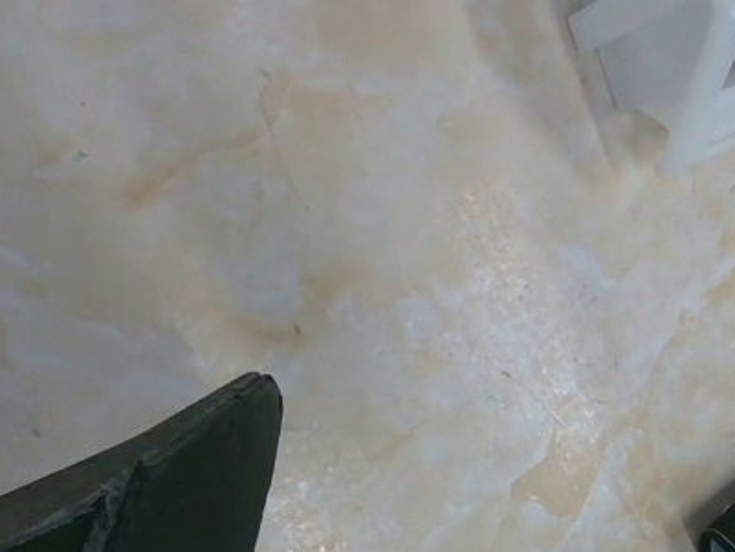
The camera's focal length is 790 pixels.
Input: Find the real distance, not the image one, between the point at column 169, row 88 and the point at column 94, row 61. Tell me briefly.
Output: Just about 21 mm.
Input: Can you measure the point at column 211, row 288 to the point at column 587, row 66? Tell me briefly.
Output: About 155 mm, straight-line.
Input: How far away from the viewer does the point at column 594, row 52 sit? Tell me briefly.
Output: Roughly 283 mm from the viewpoint.
Input: Find the distance between the point at column 413, row 351 and the camera. Tell me briefly.
Output: Close to 264 mm.
Input: How far do you reckon the point at column 580, row 213 is from the point at column 594, row 52? Tell me briefly.
Output: ~60 mm
Input: please estimate depth for the point at column 587, row 66
Answer in a sentence.
Output: The camera is 286 mm from the point at column 587, row 66.
